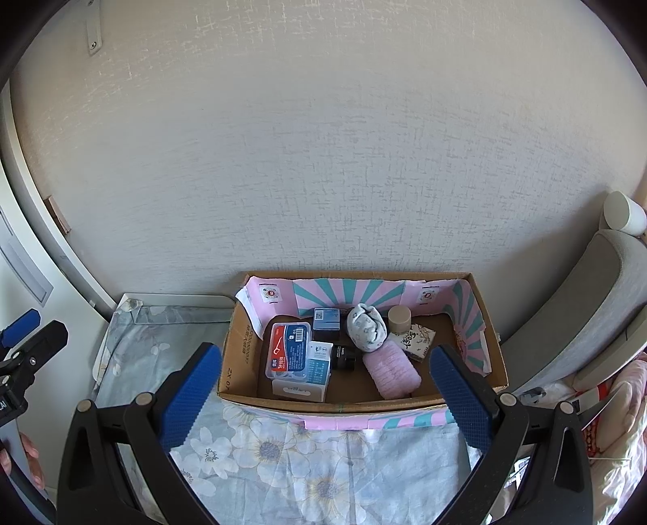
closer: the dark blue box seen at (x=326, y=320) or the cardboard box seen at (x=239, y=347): The cardboard box
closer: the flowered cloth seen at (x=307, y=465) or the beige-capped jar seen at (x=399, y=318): The flowered cloth
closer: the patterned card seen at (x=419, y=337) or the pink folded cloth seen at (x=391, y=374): The pink folded cloth
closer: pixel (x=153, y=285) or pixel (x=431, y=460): Pixel (x=431, y=460)
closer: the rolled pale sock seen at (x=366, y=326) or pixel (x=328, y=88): Pixel (x=328, y=88)
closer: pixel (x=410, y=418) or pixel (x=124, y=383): Pixel (x=410, y=418)
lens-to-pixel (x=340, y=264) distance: 30.8 cm
